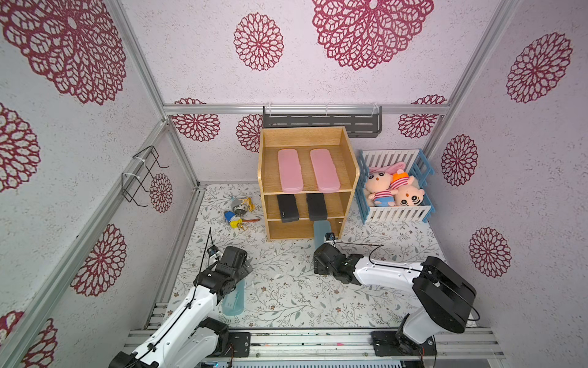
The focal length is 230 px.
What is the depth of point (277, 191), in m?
0.77
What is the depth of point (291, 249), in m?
0.99
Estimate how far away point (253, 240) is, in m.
1.02
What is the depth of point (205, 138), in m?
1.07
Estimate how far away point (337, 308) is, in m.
0.83
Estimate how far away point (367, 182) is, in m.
1.04
